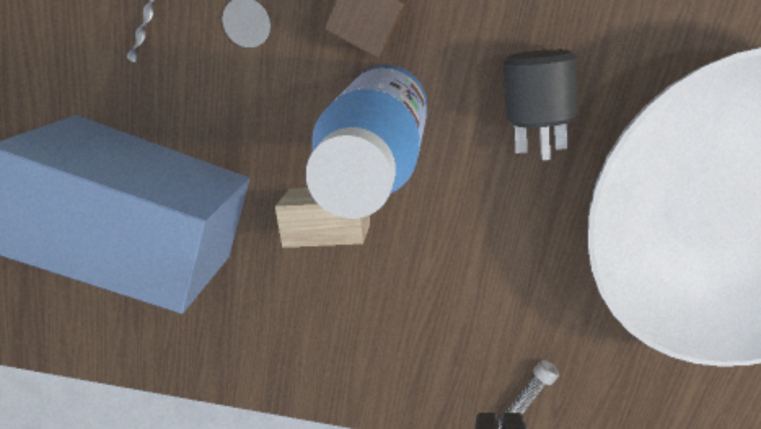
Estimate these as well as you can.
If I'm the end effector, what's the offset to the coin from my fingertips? Left by 11.5 centimeters / up by 7.1 centimeters / forward by 24.0 centimeters
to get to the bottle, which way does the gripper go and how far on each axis Left by 4.1 centimeters / up by 3.5 centimeters / forward by 10.3 centimeters
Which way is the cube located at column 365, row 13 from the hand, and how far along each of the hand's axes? Left by 5.0 centimeters / up by 7.5 centimeters / forward by 21.2 centimeters
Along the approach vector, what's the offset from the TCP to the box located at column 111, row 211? 17.2 centimeters
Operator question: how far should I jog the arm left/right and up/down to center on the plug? Right by 3.6 centimeters / up by 3.8 centimeters
